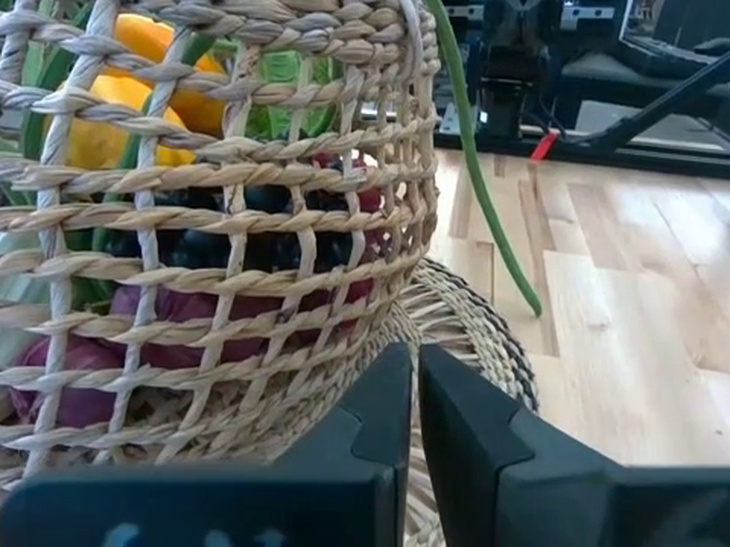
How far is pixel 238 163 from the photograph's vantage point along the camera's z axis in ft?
0.424

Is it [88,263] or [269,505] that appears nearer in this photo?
[269,505]

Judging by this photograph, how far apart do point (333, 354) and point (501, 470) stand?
0.378 ft

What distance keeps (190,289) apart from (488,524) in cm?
9.6

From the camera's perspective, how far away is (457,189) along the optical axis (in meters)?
0.470

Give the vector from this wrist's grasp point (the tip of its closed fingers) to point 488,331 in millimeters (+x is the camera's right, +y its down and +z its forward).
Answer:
(62, 14, 180)

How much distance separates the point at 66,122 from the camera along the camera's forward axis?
114mm

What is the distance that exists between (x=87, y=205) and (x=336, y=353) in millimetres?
88

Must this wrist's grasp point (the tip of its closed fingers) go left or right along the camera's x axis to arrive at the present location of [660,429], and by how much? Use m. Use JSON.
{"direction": "right", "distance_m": 0.136}

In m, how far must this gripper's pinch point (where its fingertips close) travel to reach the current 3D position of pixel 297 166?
0.067

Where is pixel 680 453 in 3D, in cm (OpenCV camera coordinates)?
(15.0, 8.5, 22.8)

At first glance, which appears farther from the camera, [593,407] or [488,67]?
[488,67]

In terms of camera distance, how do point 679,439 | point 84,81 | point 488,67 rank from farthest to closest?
point 488,67 → point 679,439 → point 84,81

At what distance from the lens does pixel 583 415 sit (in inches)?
9.60

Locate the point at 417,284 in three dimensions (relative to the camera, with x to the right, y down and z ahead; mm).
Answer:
(34, 7, 323)

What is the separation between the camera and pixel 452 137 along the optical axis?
566 millimetres

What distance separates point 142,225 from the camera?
0.401 feet

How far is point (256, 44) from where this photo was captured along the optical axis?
0.414ft

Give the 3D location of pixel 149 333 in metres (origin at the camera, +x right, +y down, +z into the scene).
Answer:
(-0.061, 0.017, 0.139)

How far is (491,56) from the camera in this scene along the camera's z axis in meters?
0.628

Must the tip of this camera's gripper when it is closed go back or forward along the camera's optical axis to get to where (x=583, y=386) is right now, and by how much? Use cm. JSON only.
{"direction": "forward", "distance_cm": 15.0}

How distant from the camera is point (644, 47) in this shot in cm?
92.7

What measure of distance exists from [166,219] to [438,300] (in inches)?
8.46

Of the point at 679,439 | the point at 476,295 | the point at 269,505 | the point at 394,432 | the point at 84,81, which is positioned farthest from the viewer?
the point at 476,295

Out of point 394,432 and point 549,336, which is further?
point 549,336

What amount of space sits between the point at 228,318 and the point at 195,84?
0.062 m
